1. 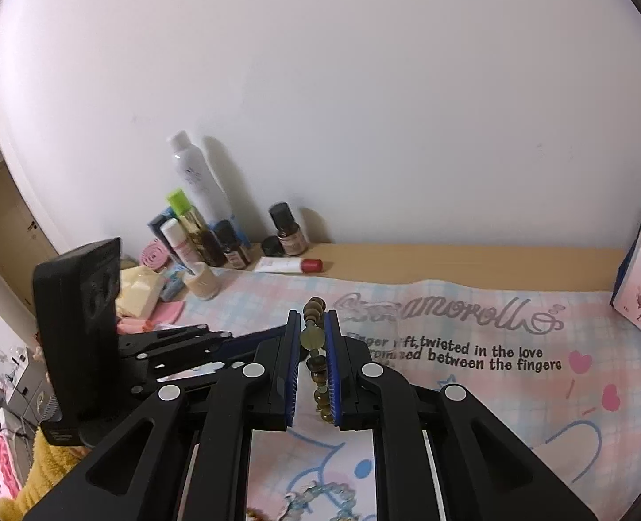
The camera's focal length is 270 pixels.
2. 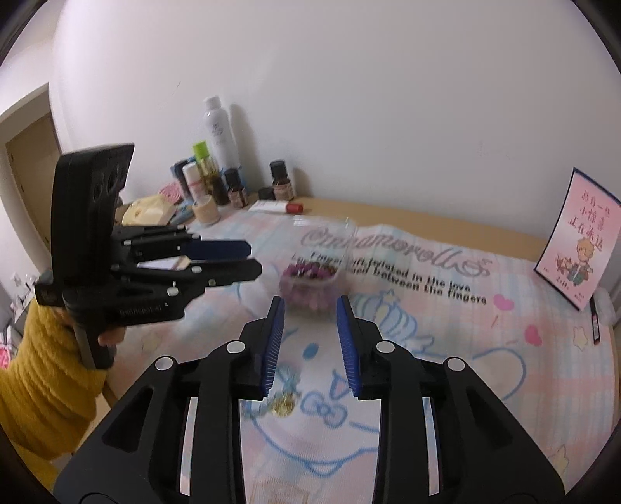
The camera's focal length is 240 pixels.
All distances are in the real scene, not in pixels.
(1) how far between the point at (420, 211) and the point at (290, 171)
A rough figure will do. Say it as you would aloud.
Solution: twenty-five centimetres
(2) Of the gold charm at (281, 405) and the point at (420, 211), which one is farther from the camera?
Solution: the point at (420, 211)
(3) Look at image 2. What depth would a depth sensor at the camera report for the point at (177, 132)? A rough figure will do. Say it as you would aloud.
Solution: fifty centimetres
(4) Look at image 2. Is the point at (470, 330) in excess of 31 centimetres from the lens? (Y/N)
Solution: N
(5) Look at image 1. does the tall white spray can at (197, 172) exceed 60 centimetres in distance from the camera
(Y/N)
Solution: N
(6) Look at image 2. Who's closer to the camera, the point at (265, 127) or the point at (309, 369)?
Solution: the point at (309, 369)
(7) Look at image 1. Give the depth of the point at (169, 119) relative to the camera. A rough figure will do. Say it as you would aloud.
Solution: thirty-five centimetres
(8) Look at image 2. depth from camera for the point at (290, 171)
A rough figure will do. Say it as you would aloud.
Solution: forty-five centimetres
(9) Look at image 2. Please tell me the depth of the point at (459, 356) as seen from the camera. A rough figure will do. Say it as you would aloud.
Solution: eighteen centimetres
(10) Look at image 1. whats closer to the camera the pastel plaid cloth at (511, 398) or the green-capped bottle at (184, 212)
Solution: the pastel plaid cloth
